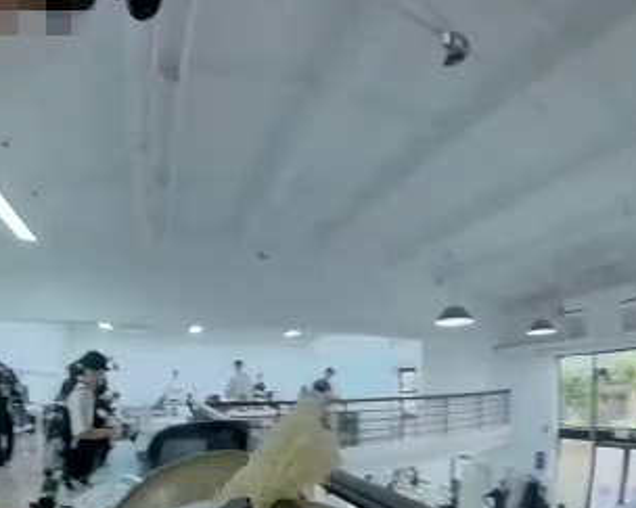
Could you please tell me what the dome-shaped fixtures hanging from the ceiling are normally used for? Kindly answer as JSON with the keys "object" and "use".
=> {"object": "hanging dome-shaped lamp", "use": "lighting the room"}
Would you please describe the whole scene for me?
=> The photo shows a bright, open indoor space with a high white ceiling, several people in the background and a railing running across the middle. A pale yellowish, fluffy-looking object is in the foreground near a round tan item, and large glass doors on the right look out onto greenery.
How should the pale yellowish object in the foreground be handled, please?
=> Grip it gently, without crushing it.
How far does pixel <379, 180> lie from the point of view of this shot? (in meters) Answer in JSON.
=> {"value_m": 4.1}
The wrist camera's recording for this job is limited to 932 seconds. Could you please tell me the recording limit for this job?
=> 932 seconds
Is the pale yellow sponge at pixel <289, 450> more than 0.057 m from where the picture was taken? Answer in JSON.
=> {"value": true}
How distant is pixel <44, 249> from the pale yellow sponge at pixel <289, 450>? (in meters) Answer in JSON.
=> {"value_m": 5.3}
